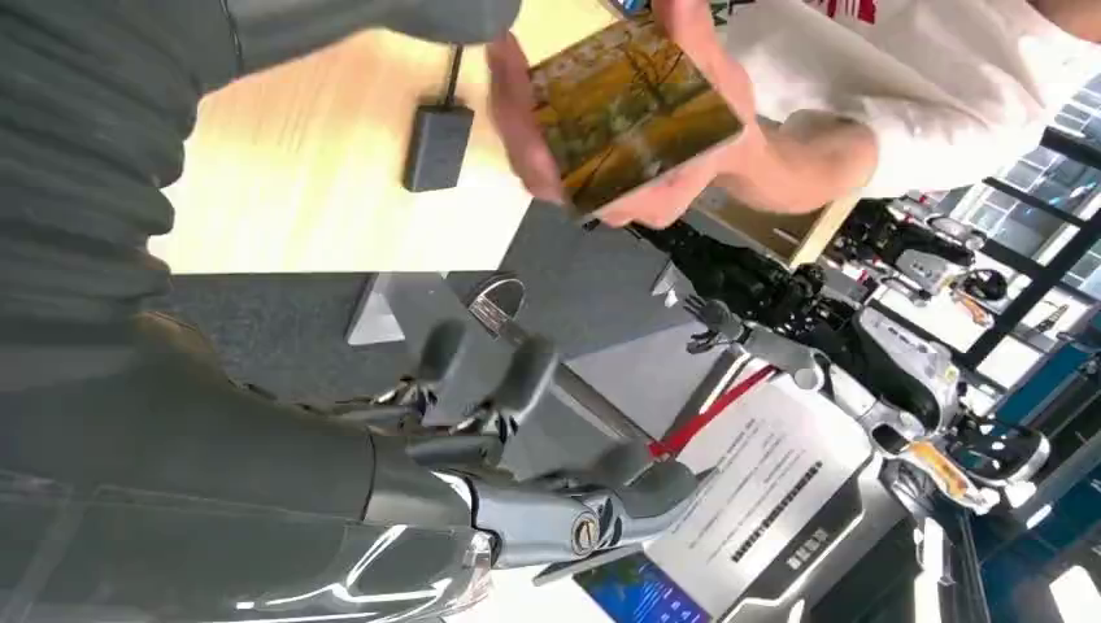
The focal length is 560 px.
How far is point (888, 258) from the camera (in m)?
3.59
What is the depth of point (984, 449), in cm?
168.3
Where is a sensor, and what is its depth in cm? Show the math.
Pixel: (436, 146)
Edges: (414, 113), (470, 126)
Apparent size = √((470 - 414)² + (126 - 113)²) = 57 px
Physical size ≈ 4.9 cm
Distance from the camera = focal length × physical size / apparent size = 560 × 4.9 / 57 = 48.1 cm
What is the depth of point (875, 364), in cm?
174.1
